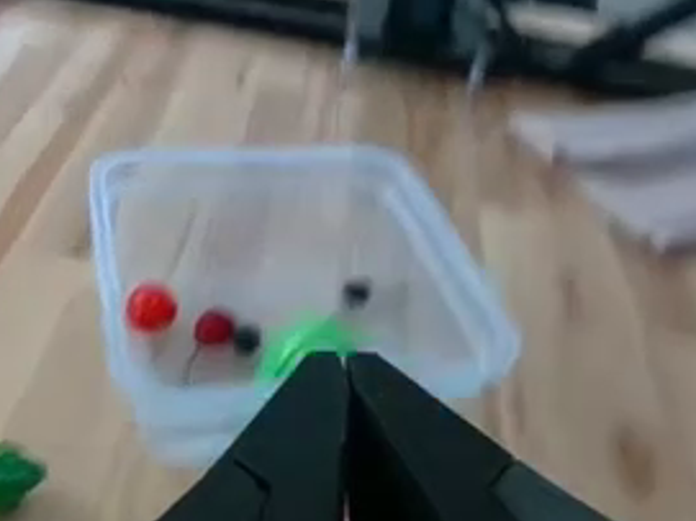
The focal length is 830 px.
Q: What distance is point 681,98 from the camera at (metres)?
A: Roughly 0.721 metres.
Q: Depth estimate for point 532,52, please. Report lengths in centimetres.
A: Roughly 71.8 centimetres.
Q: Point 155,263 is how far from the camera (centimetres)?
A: Roughly 45.2 centimetres.
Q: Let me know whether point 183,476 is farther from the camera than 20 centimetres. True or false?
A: True.
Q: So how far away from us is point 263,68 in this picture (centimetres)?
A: Roughly 66.1 centimetres.
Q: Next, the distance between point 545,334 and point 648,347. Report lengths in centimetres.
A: Roughly 5.8 centimetres.
